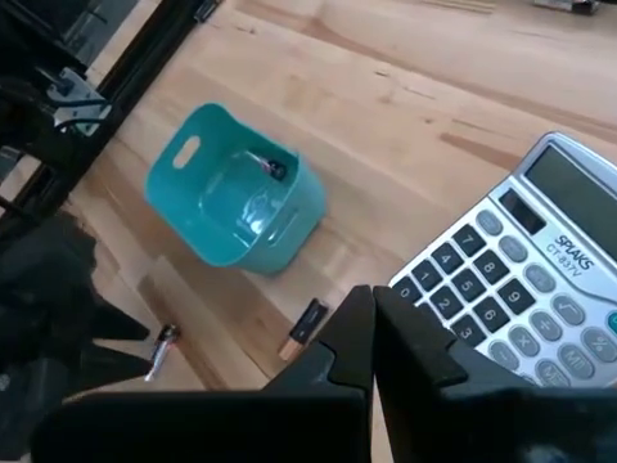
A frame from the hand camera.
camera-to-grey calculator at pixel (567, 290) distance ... 207 mm
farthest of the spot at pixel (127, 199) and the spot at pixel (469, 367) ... the spot at pixel (127, 199)
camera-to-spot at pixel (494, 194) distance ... 241 mm
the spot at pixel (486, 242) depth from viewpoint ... 238 mm
